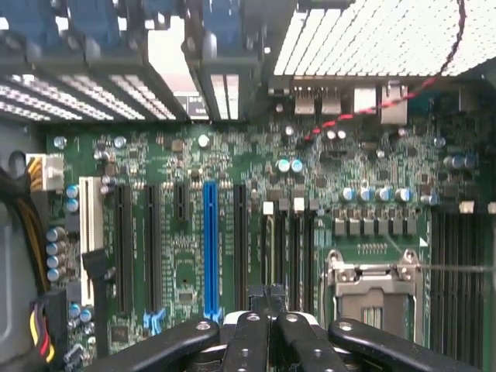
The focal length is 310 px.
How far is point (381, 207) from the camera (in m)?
0.222
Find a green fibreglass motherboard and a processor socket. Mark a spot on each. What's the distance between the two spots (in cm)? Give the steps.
Green fibreglass motherboard: at (209, 211), depth: about 21.2 cm
Processor socket: at (380, 294), depth: about 22.0 cm
Gap in the image plane: about 13.7 cm
Depth gap = 22.0 - 21.2 = 0.8 cm
Distance = sqrt(gap in the image plane^2 + depth gap^2) = sqrt(13.7^2 + 0.8^2) = 13.7 cm
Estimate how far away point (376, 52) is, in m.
0.151
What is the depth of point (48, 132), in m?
0.214
